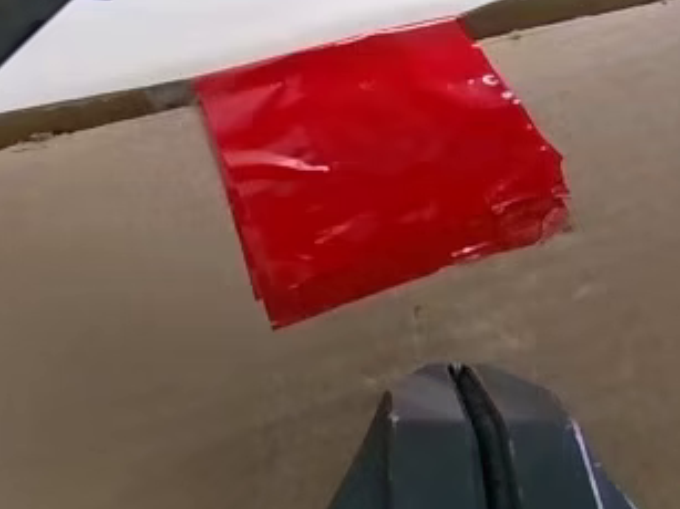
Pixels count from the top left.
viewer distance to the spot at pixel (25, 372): 4.3in
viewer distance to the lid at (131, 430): 4.0in
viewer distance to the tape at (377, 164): 5.0in
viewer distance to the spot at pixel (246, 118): 5.3in
